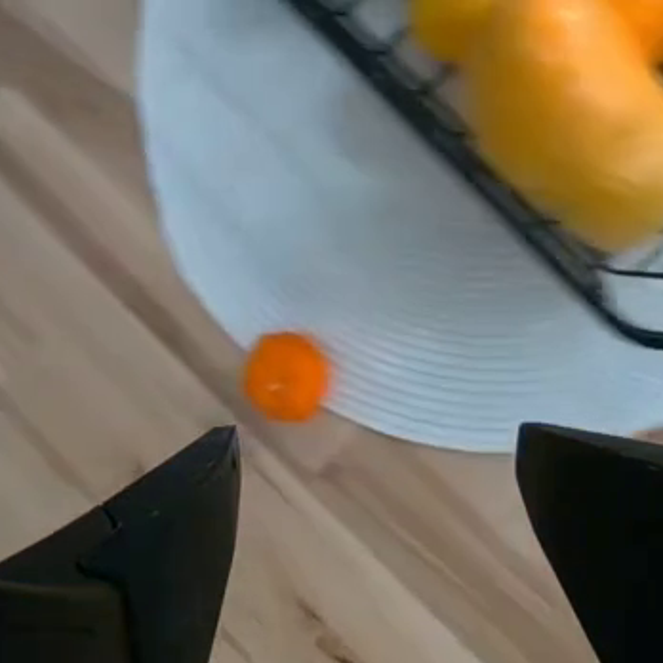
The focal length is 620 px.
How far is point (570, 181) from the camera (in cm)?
21.6
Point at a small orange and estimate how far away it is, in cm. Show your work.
Pixel: (288, 362)
Edges: (286, 332), (286, 420)
Size in the image = 420 - 332 = 88 px
Real size: about 4.1 cm
Distance = focal length * real size / size in the image = 620 * 4.1 / 88 = 28.9 cm
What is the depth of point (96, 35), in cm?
33.6
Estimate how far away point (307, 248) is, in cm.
31.1
